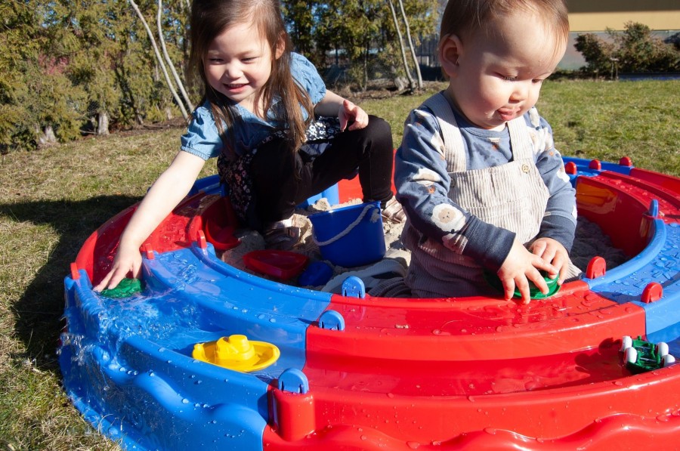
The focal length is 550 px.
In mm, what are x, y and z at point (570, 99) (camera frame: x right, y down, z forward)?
(2870, -1574, 6875)

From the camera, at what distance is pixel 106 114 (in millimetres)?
6371

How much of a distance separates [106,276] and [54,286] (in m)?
0.67

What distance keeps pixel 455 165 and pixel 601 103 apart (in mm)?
5799

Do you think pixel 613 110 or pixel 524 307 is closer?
pixel 524 307

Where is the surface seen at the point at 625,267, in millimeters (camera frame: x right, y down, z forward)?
(732, 107, 1415)

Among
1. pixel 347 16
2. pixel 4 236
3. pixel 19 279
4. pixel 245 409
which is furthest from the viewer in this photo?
pixel 347 16

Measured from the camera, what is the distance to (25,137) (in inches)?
217

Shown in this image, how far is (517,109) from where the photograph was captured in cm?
134

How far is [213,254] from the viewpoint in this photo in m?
1.70

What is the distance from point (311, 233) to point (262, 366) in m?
1.16

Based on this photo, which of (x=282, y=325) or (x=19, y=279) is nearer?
(x=282, y=325)

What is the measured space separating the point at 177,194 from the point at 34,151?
4280mm

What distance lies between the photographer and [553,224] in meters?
1.59

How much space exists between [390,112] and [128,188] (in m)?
3.62

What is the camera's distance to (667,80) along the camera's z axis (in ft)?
29.9

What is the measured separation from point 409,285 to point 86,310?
2.97ft

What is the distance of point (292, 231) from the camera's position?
239 cm

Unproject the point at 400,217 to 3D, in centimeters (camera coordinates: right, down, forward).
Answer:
(27, -4, 249)

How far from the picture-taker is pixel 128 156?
4578mm

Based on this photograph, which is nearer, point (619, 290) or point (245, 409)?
point (245, 409)

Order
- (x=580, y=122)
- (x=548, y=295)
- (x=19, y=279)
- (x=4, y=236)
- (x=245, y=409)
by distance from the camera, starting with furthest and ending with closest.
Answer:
1. (x=580, y=122)
2. (x=4, y=236)
3. (x=19, y=279)
4. (x=548, y=295)
5. (x=245, y=409)

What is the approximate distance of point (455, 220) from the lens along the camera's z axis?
4.41 feet
